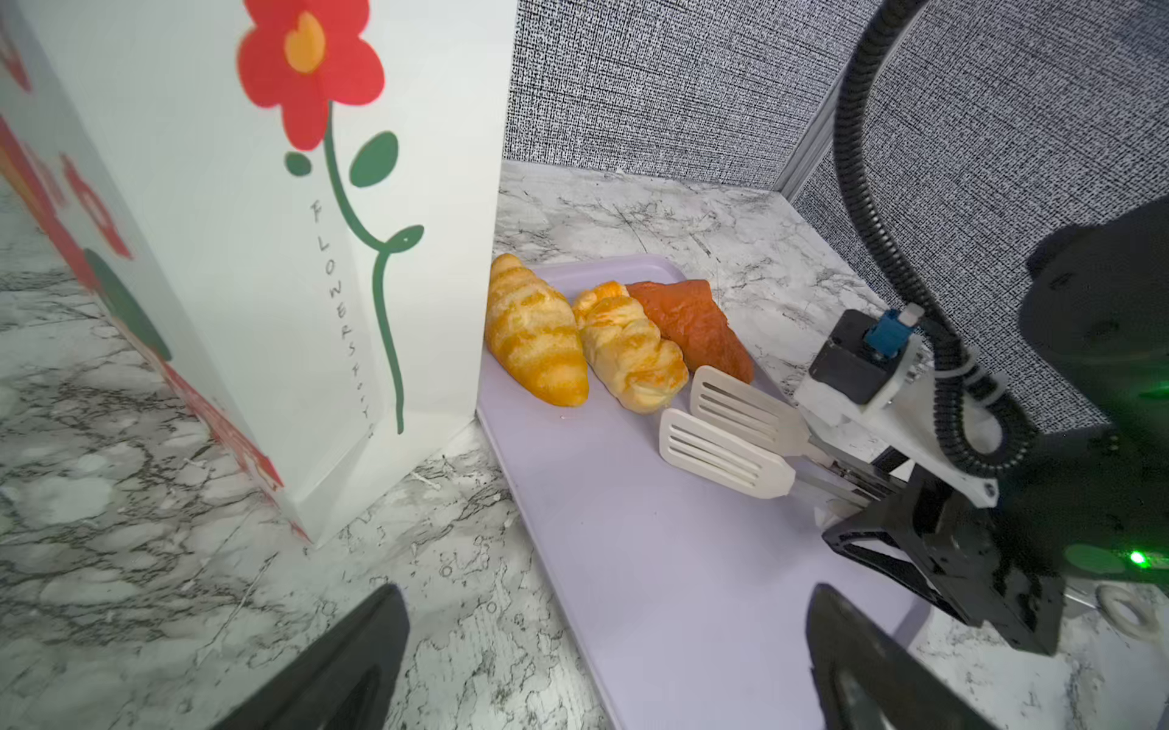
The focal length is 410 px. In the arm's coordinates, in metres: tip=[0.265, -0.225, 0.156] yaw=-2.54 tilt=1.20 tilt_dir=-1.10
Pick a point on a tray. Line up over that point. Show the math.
Tray: at (684, 566)
Spot straight below the gripper: (500, 688)
Gap right in the image: about 0.109 m
Gap up in the image: about 0.063 m
Image right, in the arm's axes = (cos(yaw), sin(yaw)) = (cos(-2.54), sin(-2.54)) = (-0.824, -0.566)
Image up, in the arm's axes = (-sin(yaw), cos(yaw)) = (0.566, -0.824)
Move = gap right * image right + gap up * image up = 0.109 * (-0.824, -0.566) + 0.063 * (0.566, -0.824) = (-0.054, -0.114) m
Goal = tip + move = (0.265, -0.225) + (-0.054, -0.114) = (0.211, -0.339) m
Distance to move = sqrt((-0.054)^2 + (-0.114)^2) = 0.126 m
Lined up before moving (within 0.02 m)? 0.126 >= 0.02, so no
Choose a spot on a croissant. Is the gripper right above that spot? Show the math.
Croissant: at (533, 338)
Spot straight below the gripper: (500, 688)
Gap right in the image: about -0.011 m, ignoring height (the point only appears right of the landing spot because of the viewpoint)
Gap up in the image: about 0.186 m
Image right, in the arm's axes = (cos(yaw), sin(yaw)) = (cos(-2.54), sin(-2.54)) = (-0.824, -0.566)
Image up, in the arm's axes = (-sin(yaw), cos(yaw)) = (0.566, -0.824)
Move = gap right * image right + gap up * image up = -0.011 * (-0.824, -0.566) + 0.186 * (0.566, -0.824) = (0.114, -0.147) m
Goal = tip + move = (0.265, -0.225) + (0.114, -0.147) = (0.379, -0.372) m
Distance to move = sqrt(0.114^2 + (-0.147)^2) = 0.186 m
Lined up (within 0.02 m)? 0.186 >= 0.02, so no
